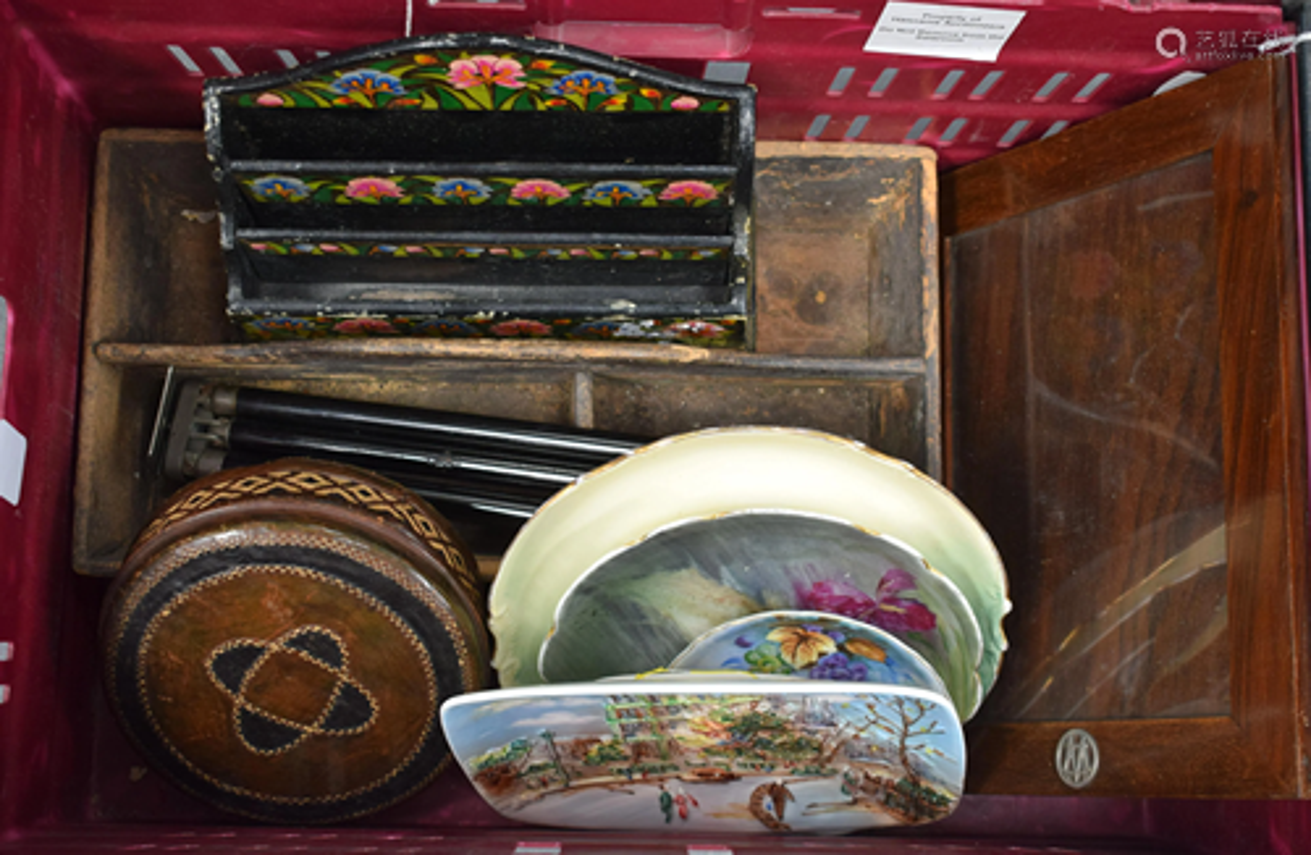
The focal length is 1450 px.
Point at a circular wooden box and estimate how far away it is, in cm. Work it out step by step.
Pixel: (294, 641)
Endpoints: (103, 664), (483, 617)
Apparent span = sqrt((483 - 103)^2 + (664 - 617)^2) = 383 px
Actual span: about 14.8 cm
Depth = focal length * actual span / apparent span = 1450 * 14.8 / 383 = 56.0 cm
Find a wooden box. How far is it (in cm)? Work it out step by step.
Pixel: (617, 384)
Endpoints: (90, 352), (932, 313)
Apparent span = sqrt((932 - 90)^2 + (352 - 313)^2) = 843 px
Actual span: about 39.6 cm
Depth = focal length * actual span / apparent span = 1450 * 39.6 / 843 = 68.1 cm
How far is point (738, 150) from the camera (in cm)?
58.7
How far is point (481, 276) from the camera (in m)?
0.647
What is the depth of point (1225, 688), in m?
0.519
